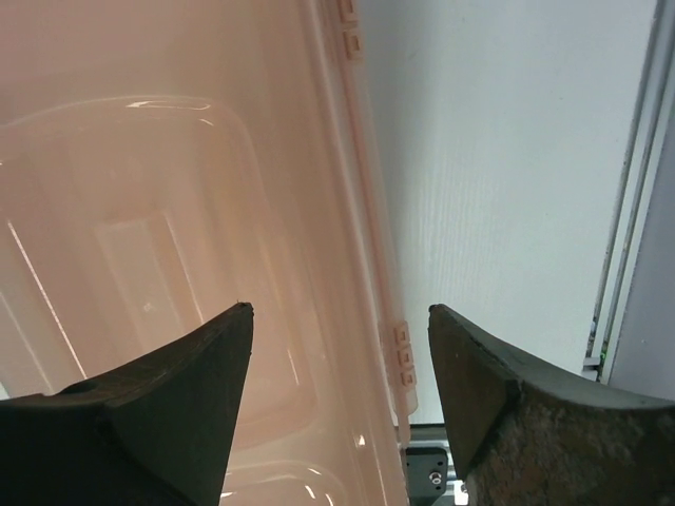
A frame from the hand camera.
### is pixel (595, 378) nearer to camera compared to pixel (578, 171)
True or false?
False

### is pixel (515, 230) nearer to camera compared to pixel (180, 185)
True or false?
False

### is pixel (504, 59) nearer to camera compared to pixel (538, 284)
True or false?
True

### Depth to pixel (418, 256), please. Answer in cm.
Around 40.7 centimetres

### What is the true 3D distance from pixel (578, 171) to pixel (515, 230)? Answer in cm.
Around 7.6 centimetres

